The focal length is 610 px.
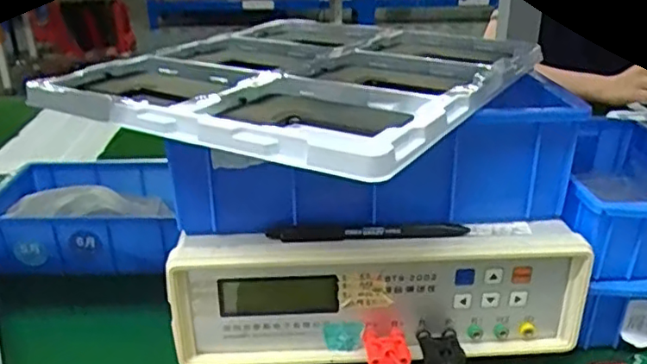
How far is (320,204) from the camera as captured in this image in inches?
16.62

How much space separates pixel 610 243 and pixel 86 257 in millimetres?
446

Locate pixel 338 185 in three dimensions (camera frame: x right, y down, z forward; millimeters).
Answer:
(10, 3, 415)

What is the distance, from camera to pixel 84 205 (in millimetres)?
627

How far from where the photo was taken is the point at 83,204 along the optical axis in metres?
0.625

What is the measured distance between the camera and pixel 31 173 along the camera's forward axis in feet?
2.262

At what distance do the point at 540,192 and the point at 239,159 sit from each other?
0.213 metres

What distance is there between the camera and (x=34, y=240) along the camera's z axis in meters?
0.560

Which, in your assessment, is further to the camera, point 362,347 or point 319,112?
point 362,347

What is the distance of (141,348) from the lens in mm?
459

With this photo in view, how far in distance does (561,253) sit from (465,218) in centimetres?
6.8

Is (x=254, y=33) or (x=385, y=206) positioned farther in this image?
(x=254, y=33)

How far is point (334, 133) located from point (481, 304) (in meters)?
0.172

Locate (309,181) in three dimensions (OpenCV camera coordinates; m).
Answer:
(-0.010, 0.000, 0.416)

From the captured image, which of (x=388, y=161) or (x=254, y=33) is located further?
(x=254, y=33)

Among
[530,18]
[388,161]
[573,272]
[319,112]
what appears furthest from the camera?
[530,18]

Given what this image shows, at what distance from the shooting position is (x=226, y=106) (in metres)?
0.396

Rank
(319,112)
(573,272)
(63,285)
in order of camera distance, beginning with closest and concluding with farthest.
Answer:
1. (319,112)
2. (573,272)
3. (63,285)

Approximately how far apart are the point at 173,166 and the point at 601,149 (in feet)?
1.364

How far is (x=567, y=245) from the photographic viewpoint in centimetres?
41.5

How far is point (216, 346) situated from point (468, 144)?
0.754 ft

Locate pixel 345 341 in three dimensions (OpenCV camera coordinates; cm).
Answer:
(1.6, 11.5, 43.9)

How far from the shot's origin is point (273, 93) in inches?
16.62
